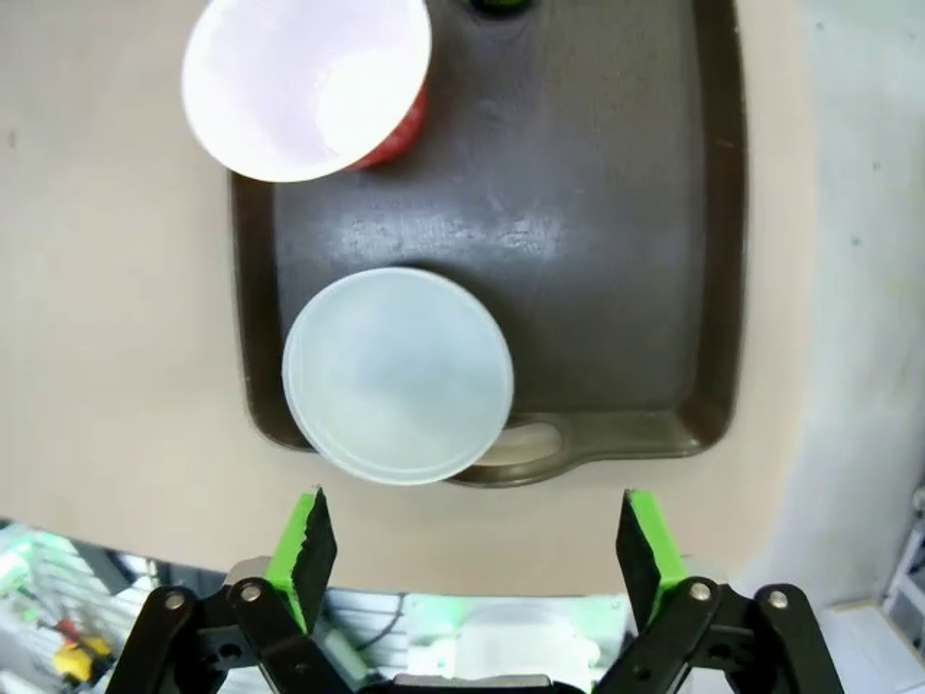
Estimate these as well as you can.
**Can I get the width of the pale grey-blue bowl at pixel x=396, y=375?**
12 cm

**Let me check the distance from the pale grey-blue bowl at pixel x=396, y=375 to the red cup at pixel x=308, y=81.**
16 cm

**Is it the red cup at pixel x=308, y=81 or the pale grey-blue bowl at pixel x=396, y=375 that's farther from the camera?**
the pale grey-blue bowl

